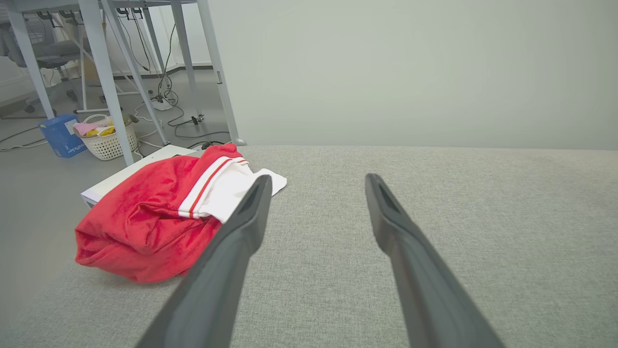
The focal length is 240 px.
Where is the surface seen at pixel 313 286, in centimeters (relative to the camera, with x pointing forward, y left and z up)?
(22.6, -0.5, -11.5)

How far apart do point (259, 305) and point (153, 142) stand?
1362 mm

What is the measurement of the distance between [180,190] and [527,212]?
0.41 meters

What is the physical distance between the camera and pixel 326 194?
331 millimetres

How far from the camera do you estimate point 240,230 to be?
0.08 metres

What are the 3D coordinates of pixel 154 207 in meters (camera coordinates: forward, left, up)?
(0.226, 0.149, -0.039)

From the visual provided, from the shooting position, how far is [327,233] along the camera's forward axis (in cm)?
27.5

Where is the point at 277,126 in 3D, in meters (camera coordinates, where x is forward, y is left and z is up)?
(0.711, 0.091, 0.119)

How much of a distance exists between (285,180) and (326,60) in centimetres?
37.4

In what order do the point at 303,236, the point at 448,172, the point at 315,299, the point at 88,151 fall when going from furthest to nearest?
1. the point at 88,151
2. the point at 448,172
3. the point at 303,236
4. the point at 315,299

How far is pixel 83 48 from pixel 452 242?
2498 millimetres

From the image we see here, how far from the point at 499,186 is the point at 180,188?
0.42m

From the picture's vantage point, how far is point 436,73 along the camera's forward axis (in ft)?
1.82

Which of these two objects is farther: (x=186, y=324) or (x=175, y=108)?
(x=175, y=108)

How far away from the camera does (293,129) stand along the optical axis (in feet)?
2.32

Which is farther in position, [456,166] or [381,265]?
[456,166]

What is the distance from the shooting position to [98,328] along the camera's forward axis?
0.674 ft

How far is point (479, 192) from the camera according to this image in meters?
0.32

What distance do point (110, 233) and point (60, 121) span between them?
4.770 feet

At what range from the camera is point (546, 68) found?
0.51 metres

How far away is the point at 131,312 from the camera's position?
21.6 cm

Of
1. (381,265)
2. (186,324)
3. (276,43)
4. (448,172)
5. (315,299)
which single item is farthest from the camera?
(276,43)

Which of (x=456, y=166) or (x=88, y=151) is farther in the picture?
(x=88, y=151)
